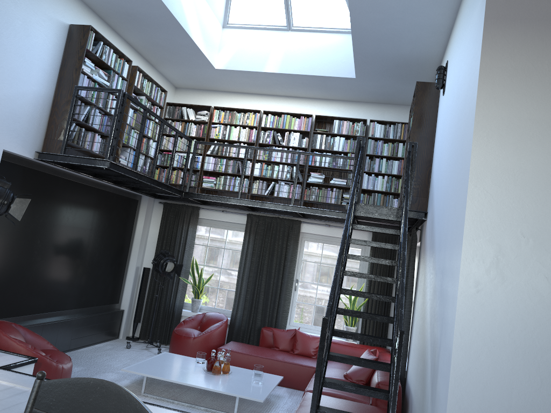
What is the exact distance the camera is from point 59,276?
6.40 meters

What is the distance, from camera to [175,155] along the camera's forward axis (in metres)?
8.32

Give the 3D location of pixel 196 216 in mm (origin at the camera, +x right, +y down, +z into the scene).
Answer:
(-1374, 503, 8254)

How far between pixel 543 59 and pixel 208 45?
200 inches

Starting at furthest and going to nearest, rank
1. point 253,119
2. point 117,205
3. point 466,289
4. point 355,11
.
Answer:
point 253,119 → point 117,205 → point 355,11 → point 466,289

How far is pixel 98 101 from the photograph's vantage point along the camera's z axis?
6131 mm

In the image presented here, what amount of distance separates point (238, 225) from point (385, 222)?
2686 millimetres

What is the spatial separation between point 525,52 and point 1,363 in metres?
4.71

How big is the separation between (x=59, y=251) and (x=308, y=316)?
393 cm

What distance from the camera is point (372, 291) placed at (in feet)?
24.5

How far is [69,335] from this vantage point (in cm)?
664

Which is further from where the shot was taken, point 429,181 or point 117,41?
point 117,41

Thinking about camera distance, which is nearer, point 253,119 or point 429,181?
point 429,181

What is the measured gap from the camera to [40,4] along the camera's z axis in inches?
209

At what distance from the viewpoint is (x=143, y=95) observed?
7306 mm

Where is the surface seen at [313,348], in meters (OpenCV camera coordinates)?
(0.57, 2.37, 7.03)

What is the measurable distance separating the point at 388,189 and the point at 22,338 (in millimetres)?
5310

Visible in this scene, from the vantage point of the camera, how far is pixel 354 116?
8.09m

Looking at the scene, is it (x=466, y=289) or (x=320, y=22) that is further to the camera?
(x=320, y=22)

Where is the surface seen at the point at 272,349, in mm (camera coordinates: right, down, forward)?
(-52, 2414, 7105)

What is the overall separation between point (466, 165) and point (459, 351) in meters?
1.22

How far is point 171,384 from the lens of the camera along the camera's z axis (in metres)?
5.91

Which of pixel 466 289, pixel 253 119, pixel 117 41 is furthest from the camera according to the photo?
pixel 253 119
